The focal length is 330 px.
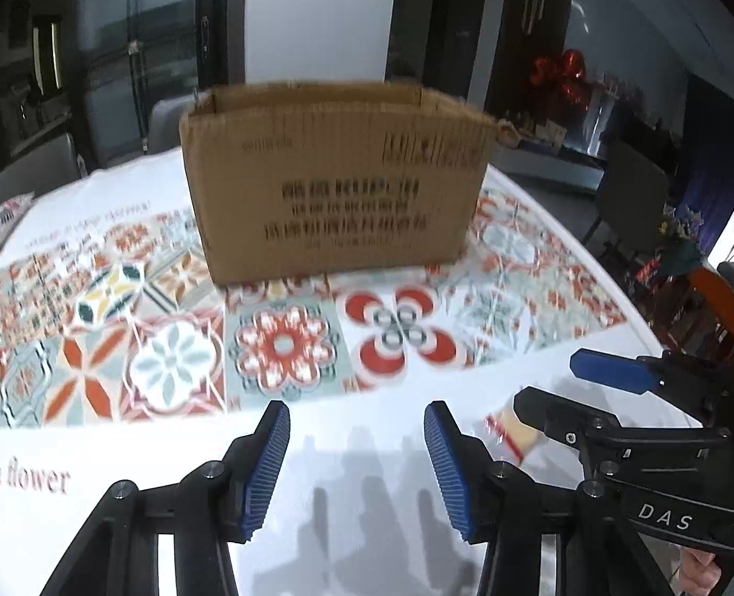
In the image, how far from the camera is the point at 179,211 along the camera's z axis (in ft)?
1.177

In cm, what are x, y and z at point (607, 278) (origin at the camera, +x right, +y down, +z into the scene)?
(32.1, -3.4, 34.7)

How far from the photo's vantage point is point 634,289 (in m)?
0.523

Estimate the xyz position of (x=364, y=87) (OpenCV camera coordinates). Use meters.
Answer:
(-0.001, -0.225, 0.292)

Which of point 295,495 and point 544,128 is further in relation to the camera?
point 544,128

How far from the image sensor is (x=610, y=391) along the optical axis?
228 mm

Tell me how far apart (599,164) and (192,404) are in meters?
3.490

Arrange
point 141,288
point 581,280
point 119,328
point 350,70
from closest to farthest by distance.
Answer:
point 119,328 → point 141,288 → point 581,280 → point 350,70

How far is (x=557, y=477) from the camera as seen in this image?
0.173 metres

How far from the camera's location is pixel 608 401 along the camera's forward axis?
0.220m

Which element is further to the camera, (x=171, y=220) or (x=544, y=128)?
(x=544, y=128)

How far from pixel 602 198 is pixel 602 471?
1665mm

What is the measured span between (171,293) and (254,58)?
4.050 feet

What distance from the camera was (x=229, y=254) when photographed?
0.240 m

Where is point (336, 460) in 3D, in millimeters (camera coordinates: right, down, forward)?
(-18, 97, 176)

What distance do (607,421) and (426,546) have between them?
0.122 m

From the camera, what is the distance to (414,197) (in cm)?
24.5

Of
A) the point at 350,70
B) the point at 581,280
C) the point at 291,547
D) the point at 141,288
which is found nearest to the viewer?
the point at 291,547

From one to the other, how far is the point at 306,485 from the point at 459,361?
0.143 m

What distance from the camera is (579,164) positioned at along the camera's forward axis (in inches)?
85.73

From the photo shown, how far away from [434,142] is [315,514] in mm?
255

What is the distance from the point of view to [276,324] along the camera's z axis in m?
0.245

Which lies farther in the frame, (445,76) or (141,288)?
(445,76)
